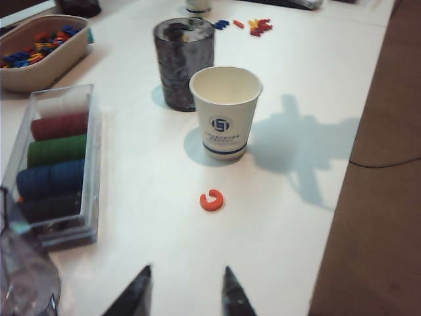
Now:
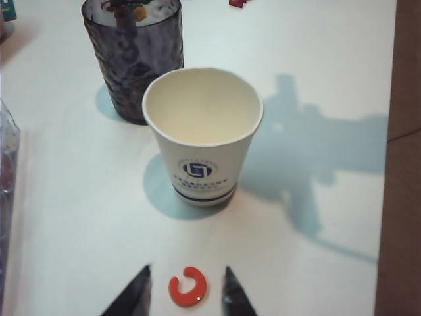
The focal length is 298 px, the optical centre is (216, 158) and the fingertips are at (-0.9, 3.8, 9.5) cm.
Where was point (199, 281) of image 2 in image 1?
[218, 198]
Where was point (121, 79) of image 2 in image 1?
[172, 78]
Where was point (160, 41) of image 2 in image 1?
[200, 52]
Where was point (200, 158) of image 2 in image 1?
[222, 115]
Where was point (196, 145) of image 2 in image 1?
[220, 104]
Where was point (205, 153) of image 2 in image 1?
[225, 110]
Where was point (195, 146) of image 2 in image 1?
[219, 105]
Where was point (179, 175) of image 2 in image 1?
[208, 131]
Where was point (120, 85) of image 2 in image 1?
[171, 82]
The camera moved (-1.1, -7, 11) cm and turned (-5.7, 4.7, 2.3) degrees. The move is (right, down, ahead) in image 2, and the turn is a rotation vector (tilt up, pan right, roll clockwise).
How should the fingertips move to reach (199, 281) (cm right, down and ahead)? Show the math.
In image 1: (218, 198)
Lens distortion: small
Corrected for the turn = (218, 198) rotated by (5.7, -4.7, -2.3) degrees = (195, 169)
Parallax in y = 169 − 281 = -112 px
Pixels from centre = 169 − 158 = 11 px
Depth = (focal length × move down − pixels from centre × move ahead) / parallax = (298 × (-7) − 11 × 11) / (-112) = (-2086 − 121) / (-112) = -2207 / (-112) = 19.7 cm
Right of the camera = (x − centre x) × depth / focal length = (199 − 216) × 19.7 / 298 = -1.1 cm
Down from the camera = (y − centre y) × depth / focal length = (281 − 158) × 19.7 / 298 = 8.1 cm
From the fingertips = (right, down, depth) − fingertips = (-1.1, 8.1, 19.7) − (-0.9, 3.8, 9.5) = (-0.2, 4.3, 10.2) cm
Between the fingers? no
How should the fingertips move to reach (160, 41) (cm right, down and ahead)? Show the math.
In image 1: (200, 52)
Lens distortion: small
Corrected for the turn = (200, 52) rotated by (5.7, -4.7, -2.3) degrees = (169, 17)
Parallax in y = 17 − 41 = -24 px
Pixels from centre = 17 − 158 = -141 px
Depth = (focal length × move down − pixels from centre × move ahead) / parallax = (298 × (-7) − (-141) × 11) / (-24) = (-2086 − (-1551)) / (-24) = -535 / (-24) = 22.3 cm
Right of the camera = (x − centre x) × depth / focal length = (160 − 216) × 22.3 / 298 = -4.2 cm
Down from the camera = (y − centre y) × depth / focal length = (41 − 158) × 22.3 / 298 = -8.8 cm
From the fingertips = (right, down, depth) − fingertips = (-4.2, -8.8, 22.3) − (-0.9, 3.8, 9.5) = (-3.3, -12.6, 12.8) cm
Between the fingers? no
